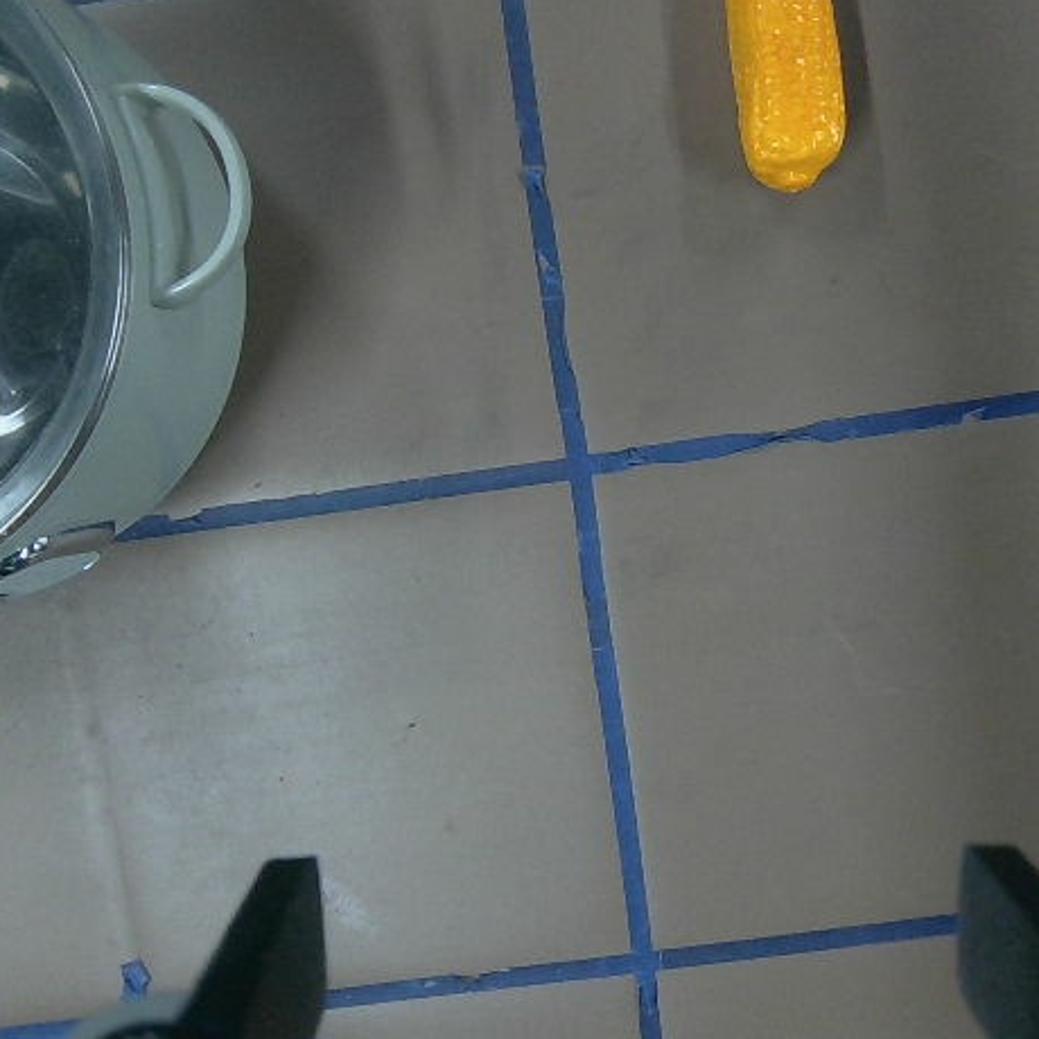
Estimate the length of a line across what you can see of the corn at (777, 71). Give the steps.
True size ≈ 4.1 cm
Endpoints: (735, 76), (838, 65)
Apparent size = √((838 - 735)² + (76 - 65)²) = 104 px
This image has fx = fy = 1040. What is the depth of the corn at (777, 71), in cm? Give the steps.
Distance from the camera = focal length × true size / apparent size = 1040 × 4.1 / 104 = 41.0 cm
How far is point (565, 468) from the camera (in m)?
0.472
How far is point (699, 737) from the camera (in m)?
0.483
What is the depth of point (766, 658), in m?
0.478
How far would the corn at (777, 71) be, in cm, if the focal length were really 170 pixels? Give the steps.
Distance from the camera = focal length × true size / apparent size = 170 × 4.1 / 104 = 6.7 cm
